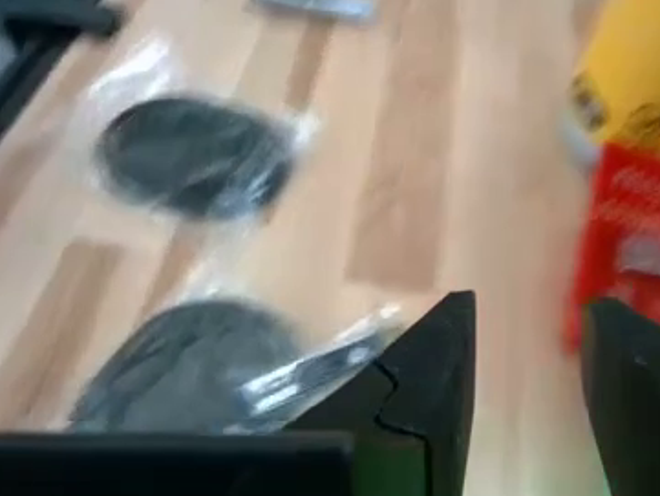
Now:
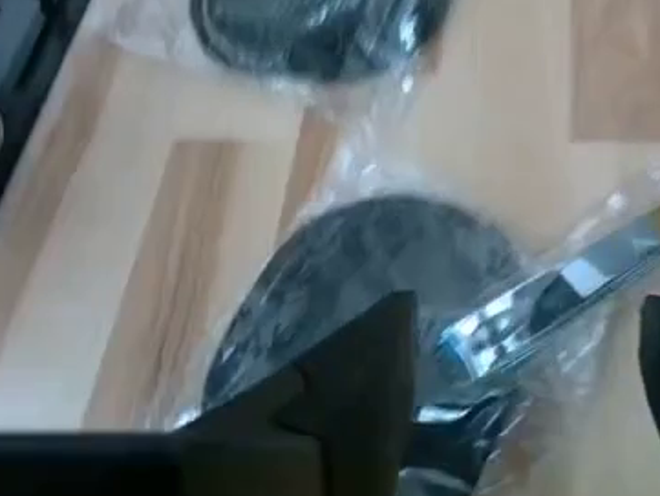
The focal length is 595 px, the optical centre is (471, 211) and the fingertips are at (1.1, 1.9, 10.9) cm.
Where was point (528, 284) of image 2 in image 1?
[302, 362]
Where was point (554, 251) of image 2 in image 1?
[321, 346]
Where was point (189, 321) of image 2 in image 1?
[65, 367]
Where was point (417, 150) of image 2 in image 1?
[246, 274]
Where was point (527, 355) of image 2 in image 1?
[292, 402]
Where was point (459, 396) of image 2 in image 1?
[249, 422]
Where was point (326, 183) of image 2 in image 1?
[180, 288]
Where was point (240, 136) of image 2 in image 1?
[123, 245]
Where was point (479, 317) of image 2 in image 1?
[266, 379]
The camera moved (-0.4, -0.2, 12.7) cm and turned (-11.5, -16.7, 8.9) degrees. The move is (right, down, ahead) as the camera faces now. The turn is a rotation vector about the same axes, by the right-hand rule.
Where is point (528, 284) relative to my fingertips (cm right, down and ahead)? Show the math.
In image 1: (302, 362)
Lens distortion: small
Without the rotation = (302, 362) rotated by (11.5, 16.7, -8.9) degrees = (497, 246)
Parallax in y = 246 - 284 = -38 px
Pixels from centre = 246 - 211 = 35 px
Depth = (focal length * move down - pixels from centre * move ahead) / parallax = (595 * (-0.2) - 35 * 12.7) / (-38) = (-119 - 444.5) / (-38) = -563.5 / (-38) = 14.8 cm
Right of the camera = (x - centre x) * depth / focal length = (528 - 471) * 14.8 / 595 = 1.4 cm
Down from the camera = (y - centre y) * depth / focal length = (284 - 211) * 14.8 / 595 = 1.8 cm
From the fingertips = (right, down, depth) - fingertips = (1.4, 1.8, 14.8) - (1.1, 1.9, 10.9) = (0.3, -0.1, 3.9) cm
Would closing now pinch that exact spot? no
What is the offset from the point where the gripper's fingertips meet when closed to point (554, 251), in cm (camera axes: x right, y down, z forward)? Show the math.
In image 1: (321, 346)
Lens distortion: small
Without the rotation = (321, 346) rotated by (11.5, 16.7, -8.9) degrees = (511, 229)
Parallax in x = 511 - 554 = -43 px
Pixels from centre = 511 - 471 = 40 px
Depth = (focal length * move right - pixels from centre * move ahead) / parallax = (595 * (-0.4) - 40 * 12.7) / (-43) = (-238 - 508) / (-43) = -746 / (-43) = 17.3 cm
Right of the camera = (x - centre x) * depth / focal length = (554 - 471) * 17.3 / 595 = 2.4 cm
Down from the camera = (y - centre y) * depth / focal length = (251 - 211) * 17.3 / 595 = 1.2 cm
From the fingertips = (right, down, depth) - fingertips = (2.4, 1.2, 17.3) - (1.1, 1.9, 10.9) = (1.3, -0.7, 6.4) cm
Would closing now pinch that exact spot? no
